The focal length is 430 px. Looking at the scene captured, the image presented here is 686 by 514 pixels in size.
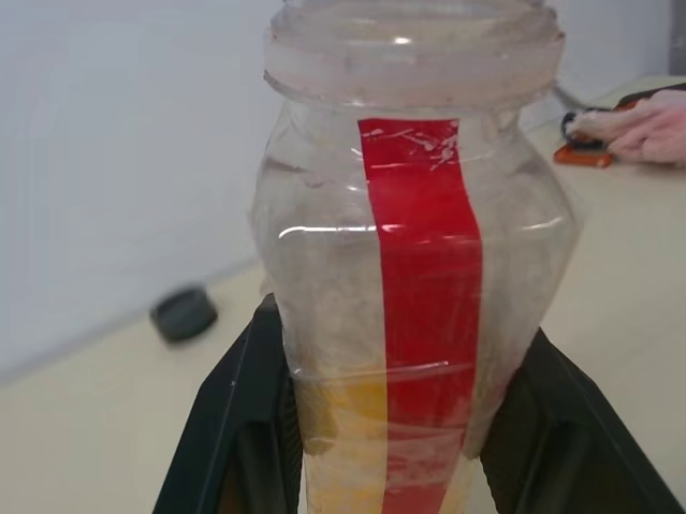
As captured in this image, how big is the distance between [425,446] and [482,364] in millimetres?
17

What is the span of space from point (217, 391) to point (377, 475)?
3.1 centimetres

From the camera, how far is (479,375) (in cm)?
6.3

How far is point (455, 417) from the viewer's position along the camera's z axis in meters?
0.065

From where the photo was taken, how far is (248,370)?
0.210 ft

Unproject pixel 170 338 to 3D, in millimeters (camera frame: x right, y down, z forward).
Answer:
(-175, 83, 435)

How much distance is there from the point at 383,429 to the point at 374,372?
0.42 inches

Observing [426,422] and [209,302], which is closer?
[426,422]

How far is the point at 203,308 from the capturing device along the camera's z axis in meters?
0.448

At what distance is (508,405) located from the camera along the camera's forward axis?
6.6cm

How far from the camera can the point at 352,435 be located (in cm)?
6.7

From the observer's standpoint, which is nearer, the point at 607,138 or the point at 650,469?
the point at 650,469

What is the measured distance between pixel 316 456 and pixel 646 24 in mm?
1033

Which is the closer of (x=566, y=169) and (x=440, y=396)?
(x=440, y=396)

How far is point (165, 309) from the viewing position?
0.453m

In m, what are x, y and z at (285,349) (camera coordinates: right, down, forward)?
(-0.009, 0.014, 0.067)

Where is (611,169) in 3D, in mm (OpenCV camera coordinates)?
(317, -104, 500)

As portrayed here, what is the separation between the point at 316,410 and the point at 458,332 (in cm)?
2.6

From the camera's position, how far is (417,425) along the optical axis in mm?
65

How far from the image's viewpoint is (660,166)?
466mm
